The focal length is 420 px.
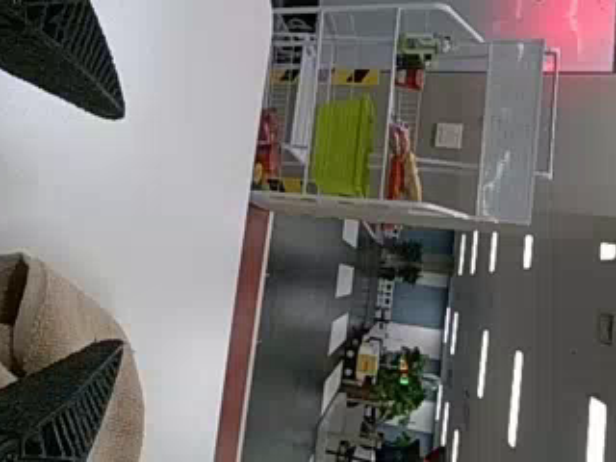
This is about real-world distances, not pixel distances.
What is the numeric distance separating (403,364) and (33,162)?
10539 millimetres

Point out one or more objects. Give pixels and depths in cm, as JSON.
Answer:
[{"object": "towel", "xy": [68, 318], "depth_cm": 22.9}]

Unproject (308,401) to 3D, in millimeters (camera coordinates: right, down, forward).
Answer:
(8, 2203, 5387)

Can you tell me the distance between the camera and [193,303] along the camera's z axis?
1.488 ft

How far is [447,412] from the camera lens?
10.356m

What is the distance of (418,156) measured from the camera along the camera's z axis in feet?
6.984

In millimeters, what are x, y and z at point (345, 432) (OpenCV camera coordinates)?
(790, 4277, 8870)

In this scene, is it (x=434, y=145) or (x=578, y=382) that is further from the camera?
(x=578, y=382)

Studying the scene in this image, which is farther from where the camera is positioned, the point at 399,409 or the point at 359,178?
the point at 399,409

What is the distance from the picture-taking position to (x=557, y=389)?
4.573 metres

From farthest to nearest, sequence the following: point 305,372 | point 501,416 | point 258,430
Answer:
point 501,416, point 305,372, point 258,430

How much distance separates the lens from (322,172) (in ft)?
4.954

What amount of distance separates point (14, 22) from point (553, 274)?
5.858 m

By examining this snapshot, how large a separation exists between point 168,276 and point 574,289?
4973mm

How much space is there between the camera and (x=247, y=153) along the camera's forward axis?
554 mm

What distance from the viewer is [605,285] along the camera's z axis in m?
3.718

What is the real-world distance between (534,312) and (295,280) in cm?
354.4

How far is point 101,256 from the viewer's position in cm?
30.4
